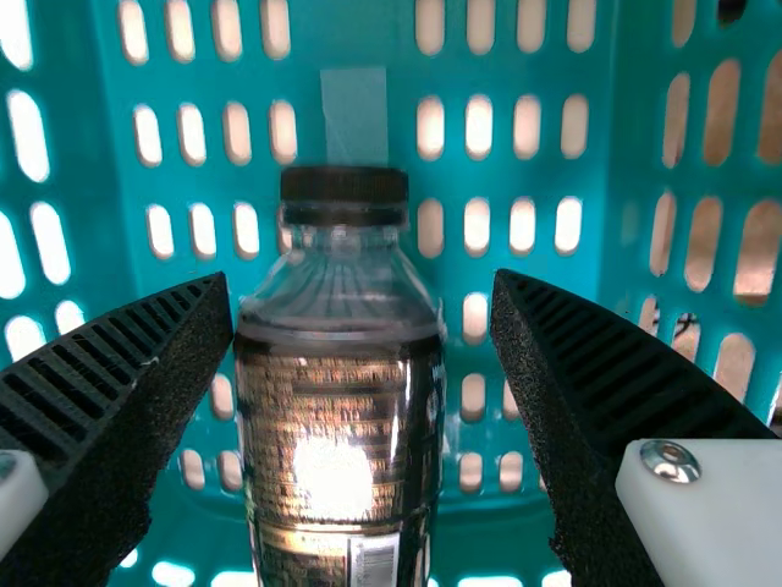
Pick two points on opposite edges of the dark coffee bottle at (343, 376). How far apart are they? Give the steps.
Actual size ≈ 6.1 cm
Opposite edges: (236, 376), (444, 376)
Apparent size = 444 − 236 = 208 px
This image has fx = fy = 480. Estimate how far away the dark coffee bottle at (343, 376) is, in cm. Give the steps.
Distance from the camera = focal length × actual size ÷ apparent size = 480 × 6.1 ÷ 208 = 14.1 cm
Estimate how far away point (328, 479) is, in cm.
13.5
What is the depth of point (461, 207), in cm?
18.8
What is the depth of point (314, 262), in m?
0.141
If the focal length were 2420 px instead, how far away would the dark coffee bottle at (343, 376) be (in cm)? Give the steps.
Distance from the camera = focal length × actual size ÷ apparent size = 2420 × 6.1 ÷ 208 = 71.0 cm
